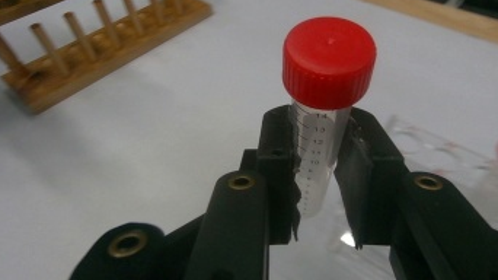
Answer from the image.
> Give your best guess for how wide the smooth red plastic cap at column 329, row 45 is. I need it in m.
0.017m
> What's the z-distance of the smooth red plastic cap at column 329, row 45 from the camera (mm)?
61mm
